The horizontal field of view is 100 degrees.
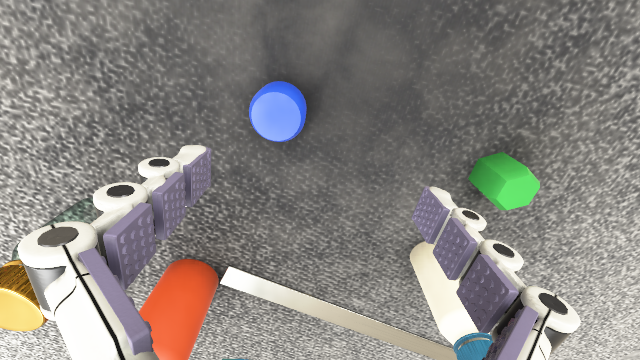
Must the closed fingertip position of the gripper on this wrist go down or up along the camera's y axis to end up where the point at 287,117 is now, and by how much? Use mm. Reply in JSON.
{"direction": "up", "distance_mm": 46}

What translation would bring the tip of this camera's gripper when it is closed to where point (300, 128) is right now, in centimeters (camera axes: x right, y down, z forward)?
(-1.3, -4.0, 4.3)

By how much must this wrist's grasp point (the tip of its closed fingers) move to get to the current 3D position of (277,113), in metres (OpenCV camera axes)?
(-0.028, -0.048, 0.035)

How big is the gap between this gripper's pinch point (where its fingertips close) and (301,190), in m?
0.097

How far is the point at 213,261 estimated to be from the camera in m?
0.286

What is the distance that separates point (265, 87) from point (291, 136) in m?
0.037

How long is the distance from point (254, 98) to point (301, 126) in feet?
0.121

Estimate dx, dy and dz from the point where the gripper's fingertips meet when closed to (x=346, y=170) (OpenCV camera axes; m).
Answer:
(0.024, -0.011, 0.087)

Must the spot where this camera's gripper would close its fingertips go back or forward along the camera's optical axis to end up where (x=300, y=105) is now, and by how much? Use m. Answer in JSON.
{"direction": "forward", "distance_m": 0.035}

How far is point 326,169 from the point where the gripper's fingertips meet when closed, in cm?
8.7

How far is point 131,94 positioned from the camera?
8.05 inches

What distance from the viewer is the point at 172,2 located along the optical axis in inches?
6.98

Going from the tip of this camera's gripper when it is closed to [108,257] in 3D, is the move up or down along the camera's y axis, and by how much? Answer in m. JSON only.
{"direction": "down", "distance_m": 0.020}

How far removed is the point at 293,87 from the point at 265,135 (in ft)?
0.135

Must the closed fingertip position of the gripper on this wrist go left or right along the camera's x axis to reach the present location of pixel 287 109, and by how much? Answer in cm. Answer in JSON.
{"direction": "left", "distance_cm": 2.1}

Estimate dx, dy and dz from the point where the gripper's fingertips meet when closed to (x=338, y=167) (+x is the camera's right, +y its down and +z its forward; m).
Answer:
(0.017, -0.014, 0.085)

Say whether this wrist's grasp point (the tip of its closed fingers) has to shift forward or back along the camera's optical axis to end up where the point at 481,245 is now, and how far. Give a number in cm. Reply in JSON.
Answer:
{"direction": "back", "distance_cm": 4.1}

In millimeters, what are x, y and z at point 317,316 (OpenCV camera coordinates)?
(-3, 165, 325)

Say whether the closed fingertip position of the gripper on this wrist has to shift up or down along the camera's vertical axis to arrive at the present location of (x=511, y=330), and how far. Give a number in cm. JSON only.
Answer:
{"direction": "down", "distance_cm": 3.9}

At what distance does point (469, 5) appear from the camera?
7.06 inches
